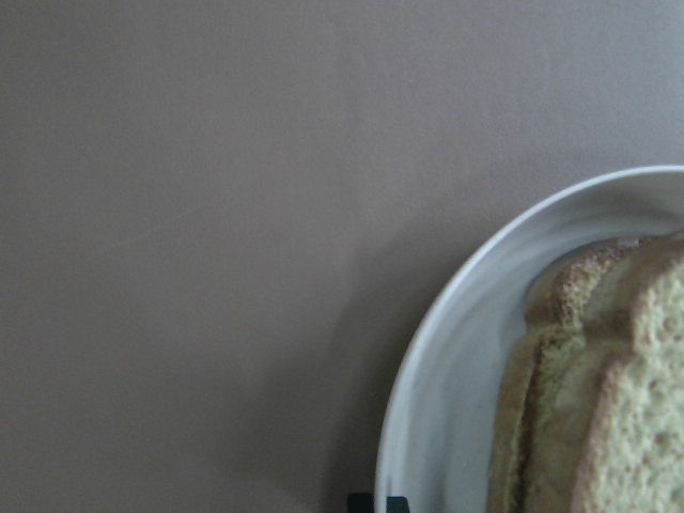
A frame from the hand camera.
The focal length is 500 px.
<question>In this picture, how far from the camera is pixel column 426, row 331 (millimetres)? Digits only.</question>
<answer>154</answer>
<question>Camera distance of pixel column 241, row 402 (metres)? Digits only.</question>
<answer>0.148</answer>
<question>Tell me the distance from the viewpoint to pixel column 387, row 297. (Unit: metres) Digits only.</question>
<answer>0.157</answer>
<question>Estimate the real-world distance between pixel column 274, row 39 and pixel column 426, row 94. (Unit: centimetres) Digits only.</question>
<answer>5.0</answer>
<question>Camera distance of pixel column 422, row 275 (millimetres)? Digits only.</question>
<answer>160</answer>
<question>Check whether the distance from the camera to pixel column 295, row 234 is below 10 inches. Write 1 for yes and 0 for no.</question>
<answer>1</answer>
